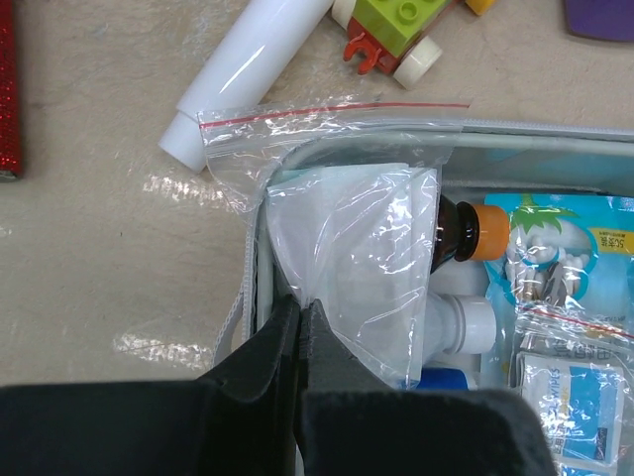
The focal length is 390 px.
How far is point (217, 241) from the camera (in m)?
0.21
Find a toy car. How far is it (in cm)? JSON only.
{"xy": [396, 35], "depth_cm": 18.0}
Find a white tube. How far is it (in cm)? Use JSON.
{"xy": [248, 73], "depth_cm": 18.6}
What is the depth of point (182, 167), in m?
0.21
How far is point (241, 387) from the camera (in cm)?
6.9
